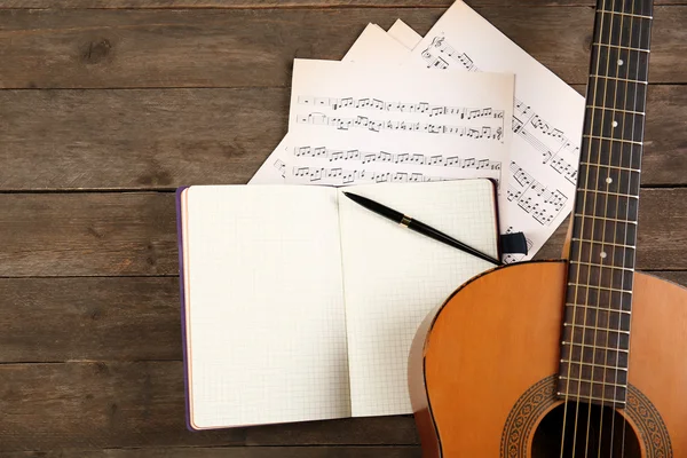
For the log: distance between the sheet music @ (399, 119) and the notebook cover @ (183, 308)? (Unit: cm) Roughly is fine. Approximately 26 centimetres
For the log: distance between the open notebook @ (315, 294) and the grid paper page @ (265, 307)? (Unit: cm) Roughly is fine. Approximately 5 centimetres
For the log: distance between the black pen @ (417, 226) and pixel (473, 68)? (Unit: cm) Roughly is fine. Approximately 17 centimetres
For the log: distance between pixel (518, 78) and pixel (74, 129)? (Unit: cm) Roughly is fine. Approximately 42 centimetres
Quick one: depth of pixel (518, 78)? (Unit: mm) Approximately 937 millimetres
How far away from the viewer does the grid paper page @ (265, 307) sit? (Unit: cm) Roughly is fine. Approximately 89 centimetres
